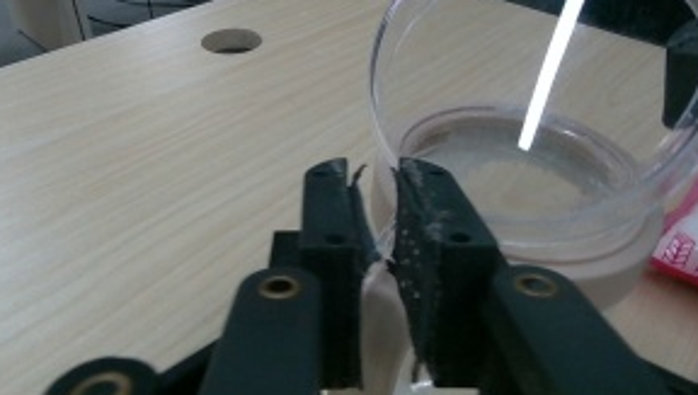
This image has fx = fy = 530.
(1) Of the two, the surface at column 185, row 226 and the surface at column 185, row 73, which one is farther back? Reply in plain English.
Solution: The surface at column 185, row 73, by depth.
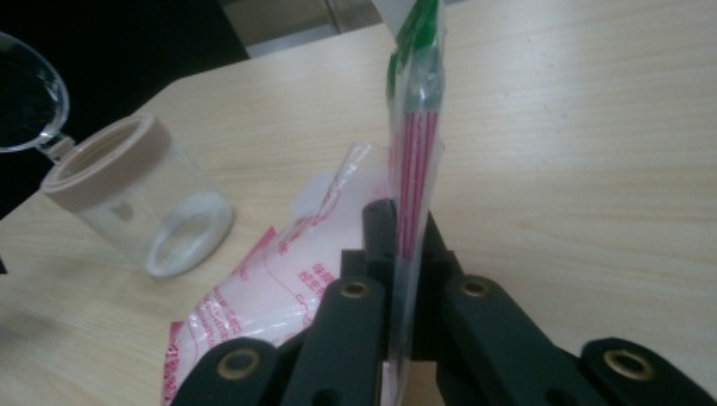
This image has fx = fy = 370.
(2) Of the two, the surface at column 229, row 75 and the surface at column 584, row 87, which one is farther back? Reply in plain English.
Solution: The surface at column 229, row 75, by depth.
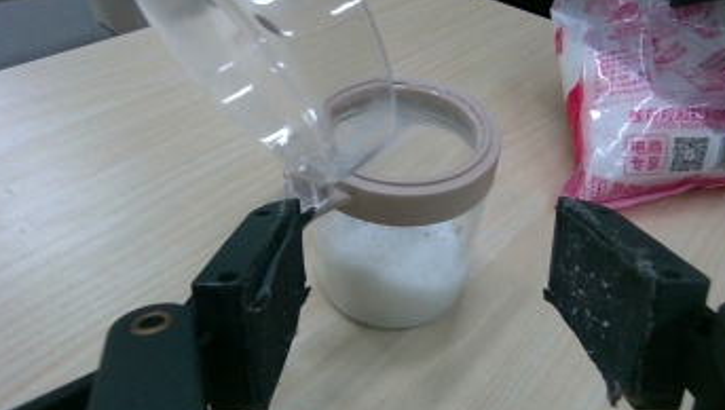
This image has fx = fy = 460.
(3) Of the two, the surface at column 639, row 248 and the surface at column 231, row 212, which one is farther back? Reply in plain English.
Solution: The surface at column 231, row 212, by depth.
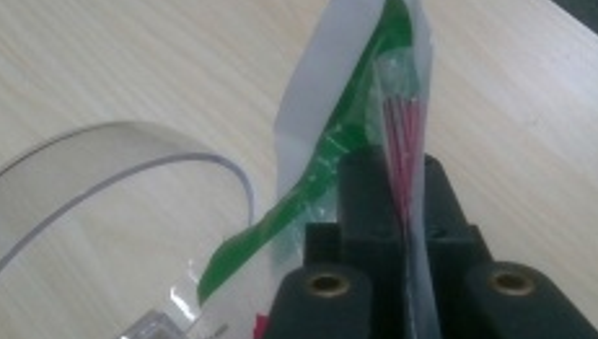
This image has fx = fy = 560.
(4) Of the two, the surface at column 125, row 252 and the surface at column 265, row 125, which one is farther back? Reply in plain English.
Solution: The surface at column 265, row 125, by depth.
